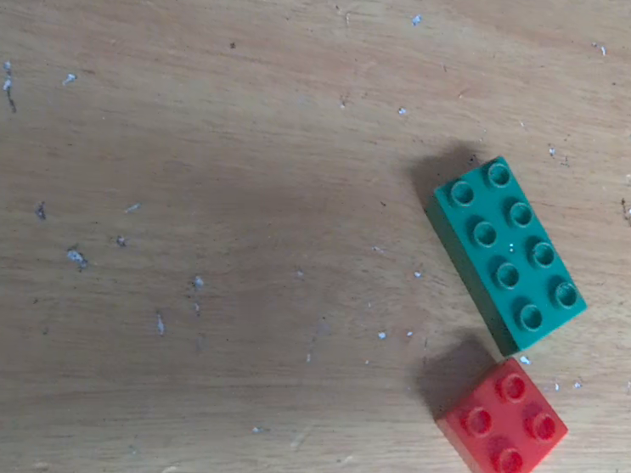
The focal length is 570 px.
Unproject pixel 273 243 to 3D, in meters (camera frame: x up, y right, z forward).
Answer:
(-0.003, -0.012, 0.219)

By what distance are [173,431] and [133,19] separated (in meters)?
0.143

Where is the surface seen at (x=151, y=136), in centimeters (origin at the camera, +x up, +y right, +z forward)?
(3.3, -5.4, 22.9)

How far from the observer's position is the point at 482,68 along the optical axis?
0.243 metres

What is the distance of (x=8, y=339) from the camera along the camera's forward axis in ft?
0.684

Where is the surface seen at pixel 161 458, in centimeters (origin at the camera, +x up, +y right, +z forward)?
(-6.7, -4.6, 19.8)

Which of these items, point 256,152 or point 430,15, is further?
point 430,15

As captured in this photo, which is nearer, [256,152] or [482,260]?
[482,260]

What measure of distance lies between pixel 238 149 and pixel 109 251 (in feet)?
0.178

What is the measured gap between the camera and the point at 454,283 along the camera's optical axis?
215 millimetres

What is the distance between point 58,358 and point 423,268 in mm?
123

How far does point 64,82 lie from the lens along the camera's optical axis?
23.4 centimetres

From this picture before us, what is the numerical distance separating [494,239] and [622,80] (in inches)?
4.48

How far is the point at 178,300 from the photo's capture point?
0.212m

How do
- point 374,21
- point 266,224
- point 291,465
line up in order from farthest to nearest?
point 374,21
point 266,224
point 291,465

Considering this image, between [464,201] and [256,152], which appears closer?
[464,201]

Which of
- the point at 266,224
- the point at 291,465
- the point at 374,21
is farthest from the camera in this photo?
the point at 374,21

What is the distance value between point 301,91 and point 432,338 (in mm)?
104

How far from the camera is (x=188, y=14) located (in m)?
0.244

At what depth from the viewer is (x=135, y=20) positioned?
0.796 ft

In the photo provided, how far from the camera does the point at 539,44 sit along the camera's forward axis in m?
0.248

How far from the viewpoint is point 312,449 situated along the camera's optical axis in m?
0.198

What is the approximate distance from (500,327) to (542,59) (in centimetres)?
12.2
